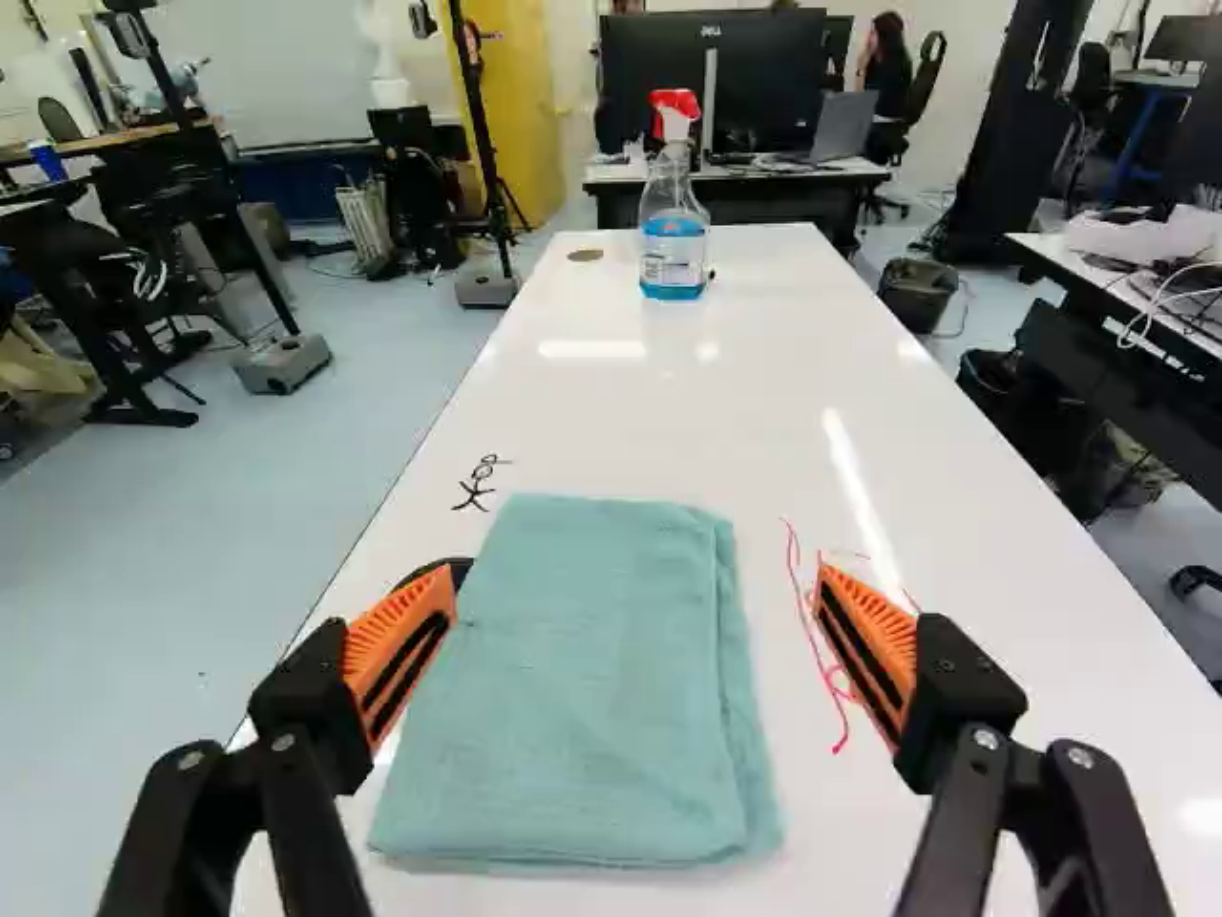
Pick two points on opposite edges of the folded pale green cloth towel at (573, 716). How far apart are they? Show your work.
Real size: about 24.2 cm
Edge pixels: (571, 497), (576, 865)
Apparent size = sqrt((576 - 571)^2 + (865 - 497)^2) = 368 px
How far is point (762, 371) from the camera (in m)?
0.553
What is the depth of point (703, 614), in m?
0.303
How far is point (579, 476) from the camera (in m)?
0.421
